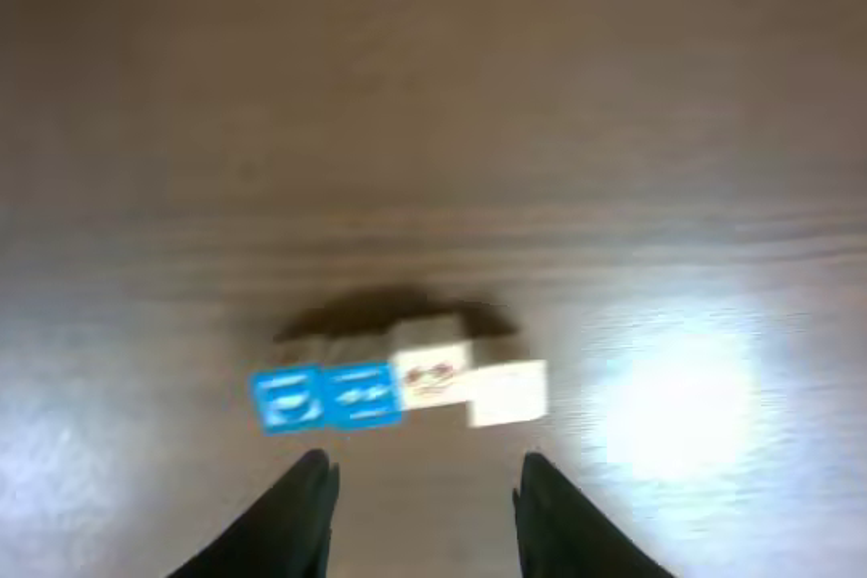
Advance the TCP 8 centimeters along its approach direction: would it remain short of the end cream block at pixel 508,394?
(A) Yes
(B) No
(A) Yes
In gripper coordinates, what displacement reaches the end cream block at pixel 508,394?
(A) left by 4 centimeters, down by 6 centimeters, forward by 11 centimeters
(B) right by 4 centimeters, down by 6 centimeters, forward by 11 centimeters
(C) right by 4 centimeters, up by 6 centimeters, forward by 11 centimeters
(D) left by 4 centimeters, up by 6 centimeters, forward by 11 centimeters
(B) right by 4 centimeters, down by 6 centimeters, forward by 11 centimeters
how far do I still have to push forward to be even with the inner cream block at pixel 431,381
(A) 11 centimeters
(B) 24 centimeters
(A) 11 centimeters
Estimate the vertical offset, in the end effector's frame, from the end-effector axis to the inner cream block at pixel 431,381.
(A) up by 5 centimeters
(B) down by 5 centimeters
(B) down by 5 centimeters
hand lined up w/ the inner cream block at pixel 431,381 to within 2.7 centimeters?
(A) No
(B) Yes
(A) No
